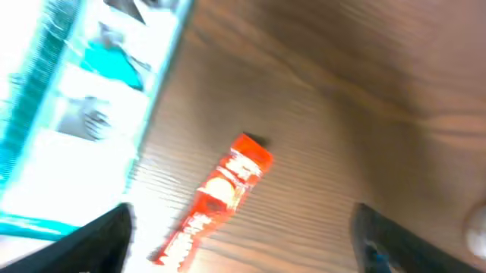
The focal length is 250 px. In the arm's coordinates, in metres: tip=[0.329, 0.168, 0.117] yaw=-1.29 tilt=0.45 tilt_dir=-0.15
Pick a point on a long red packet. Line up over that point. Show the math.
Long red packet: at (244, 165)
Where the gripper would land: (213, 171)
Gap right in the picture ~ 0.027 m
Gap up in the picture ~ 0.005 m
Picture right, in the arm's axes = (cos(yaw), sin(yaw)) = (cos(-1.29), sin(-1.29)) = (0.277, -0.961)
Picture up, in the arm's axes = (-sin(yaw), cos(yaw)) = (0.961, 0.277)
Move = gap right * picture right + gap up * picture up = 0.027 * (0.277, -0.961) + 0.005 * (0.961, 0.277) = (0.012, -0.025) m
New position = tip + move = (0.329, 0.168) + (0.012, -0.025) = (0.341, 0.143) m
Distance to move = sqrt(0.012**2 + (-0.025)**2) = 0.028 m
Already lined up (within 0.02 m)? 0.028 >= 0.02, so no
